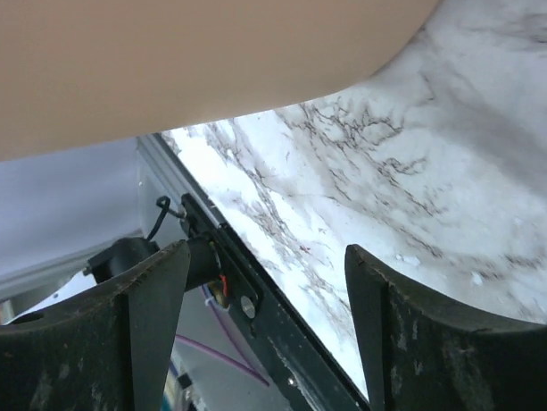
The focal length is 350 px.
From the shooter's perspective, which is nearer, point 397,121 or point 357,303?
point 357,303

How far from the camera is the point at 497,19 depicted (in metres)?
0.16

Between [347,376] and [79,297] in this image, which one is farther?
[347,376]

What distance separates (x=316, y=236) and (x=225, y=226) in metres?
0.18

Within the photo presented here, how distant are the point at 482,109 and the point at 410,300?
139 millimetres

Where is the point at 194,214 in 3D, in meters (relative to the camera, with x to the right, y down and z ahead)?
(-0.112, 0.013, 0.495)

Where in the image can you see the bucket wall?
(195, 61)

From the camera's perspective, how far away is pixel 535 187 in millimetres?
167

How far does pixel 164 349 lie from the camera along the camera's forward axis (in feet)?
0.40

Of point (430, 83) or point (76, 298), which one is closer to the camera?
point (76, 298)

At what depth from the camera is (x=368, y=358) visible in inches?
4.35

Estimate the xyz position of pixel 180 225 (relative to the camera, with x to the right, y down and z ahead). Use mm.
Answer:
(-146, 32, 552)

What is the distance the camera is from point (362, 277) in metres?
0.12

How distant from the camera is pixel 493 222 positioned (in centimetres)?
18.7

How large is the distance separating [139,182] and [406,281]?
2.192 ft

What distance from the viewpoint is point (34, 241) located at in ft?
2.09

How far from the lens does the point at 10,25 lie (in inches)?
2.92
